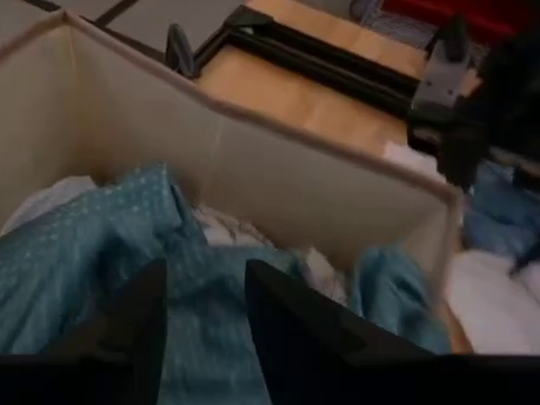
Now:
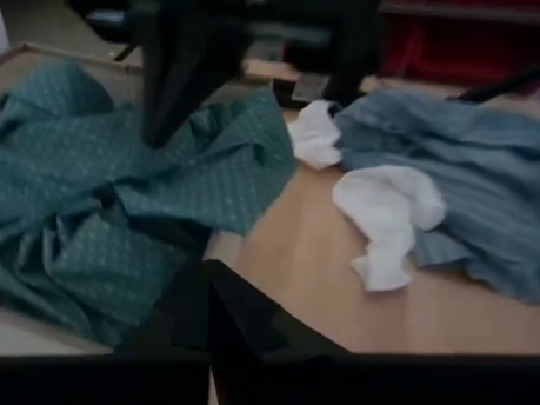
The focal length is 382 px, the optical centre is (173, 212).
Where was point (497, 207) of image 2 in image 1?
out of view
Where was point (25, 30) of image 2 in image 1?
out of view
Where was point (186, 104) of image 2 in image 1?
moved
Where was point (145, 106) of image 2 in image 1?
moved
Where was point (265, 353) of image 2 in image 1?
on the gripper
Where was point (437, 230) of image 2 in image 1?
out of view
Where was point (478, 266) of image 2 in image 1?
out of view
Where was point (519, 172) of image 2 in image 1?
out of view
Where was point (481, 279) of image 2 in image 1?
out of view
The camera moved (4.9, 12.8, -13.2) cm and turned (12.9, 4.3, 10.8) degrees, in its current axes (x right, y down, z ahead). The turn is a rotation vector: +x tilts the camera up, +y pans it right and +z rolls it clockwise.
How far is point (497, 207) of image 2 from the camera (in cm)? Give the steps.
Same point in image 1: out of view, so can't triangulate
Estimated depth ≈ 45.6 cm
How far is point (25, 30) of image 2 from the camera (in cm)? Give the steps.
Same point in image 1: out of view, so can't triangulate
Estimated depth ≈ 307.6 cm
